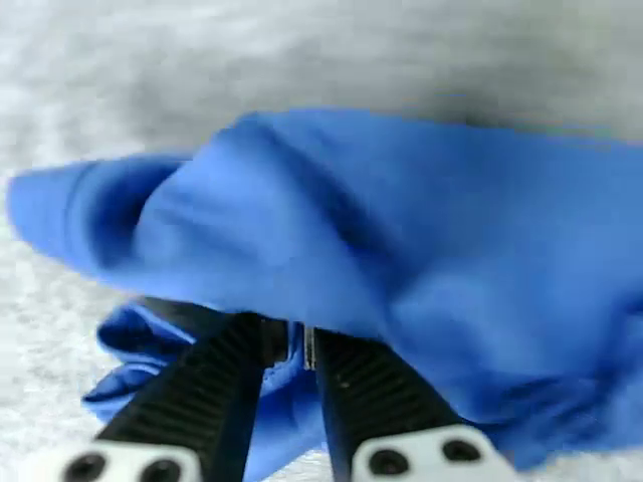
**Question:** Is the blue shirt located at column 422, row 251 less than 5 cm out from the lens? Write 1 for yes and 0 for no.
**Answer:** 0

